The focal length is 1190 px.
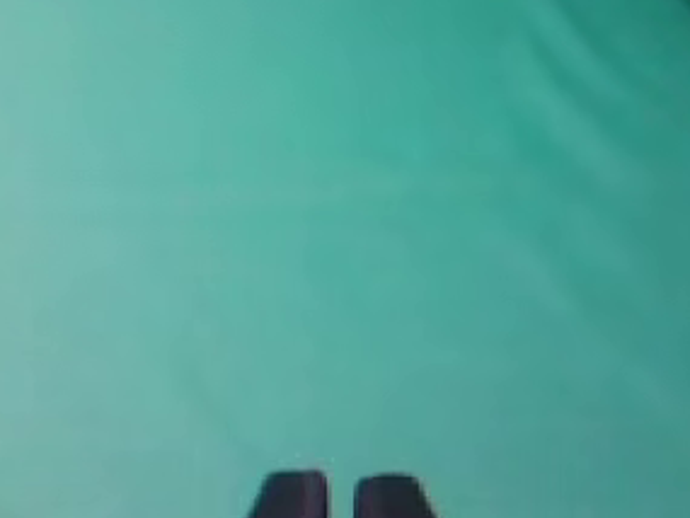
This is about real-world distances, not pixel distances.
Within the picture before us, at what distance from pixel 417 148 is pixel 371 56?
0.067 m

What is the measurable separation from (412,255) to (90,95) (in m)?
0.148

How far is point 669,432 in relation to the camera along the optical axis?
31.9cm

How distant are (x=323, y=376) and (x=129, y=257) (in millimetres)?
79

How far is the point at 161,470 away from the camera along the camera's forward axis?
0.304m

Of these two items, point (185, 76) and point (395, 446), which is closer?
point (395, 446)

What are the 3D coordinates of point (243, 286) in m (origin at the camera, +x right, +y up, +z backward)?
(-0.031, -0.008, -0.361)

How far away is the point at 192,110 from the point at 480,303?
0.467 ft

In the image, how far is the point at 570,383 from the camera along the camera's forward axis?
1.092 feet

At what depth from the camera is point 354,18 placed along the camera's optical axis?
19.57 inches

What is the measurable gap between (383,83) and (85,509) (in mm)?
221

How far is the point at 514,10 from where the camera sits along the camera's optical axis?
504mm

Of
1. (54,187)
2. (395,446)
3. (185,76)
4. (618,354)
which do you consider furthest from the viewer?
(185,76)

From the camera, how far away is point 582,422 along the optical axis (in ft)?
1.055

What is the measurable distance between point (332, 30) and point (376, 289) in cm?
16.5

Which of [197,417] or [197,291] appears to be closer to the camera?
[197,417]

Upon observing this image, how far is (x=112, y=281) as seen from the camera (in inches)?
14.23

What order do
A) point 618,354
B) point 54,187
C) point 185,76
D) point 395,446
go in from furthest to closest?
point 185,76 → point 54,187 → point 618,354 → point 395,446

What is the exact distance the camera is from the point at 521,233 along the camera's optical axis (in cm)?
38.4

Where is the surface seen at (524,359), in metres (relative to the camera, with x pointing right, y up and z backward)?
(0.051, -0.028, -0.339)

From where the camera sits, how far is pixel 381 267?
37.0cm

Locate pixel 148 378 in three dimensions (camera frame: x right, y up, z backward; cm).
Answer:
(-5.4, -3.3, -32.9)
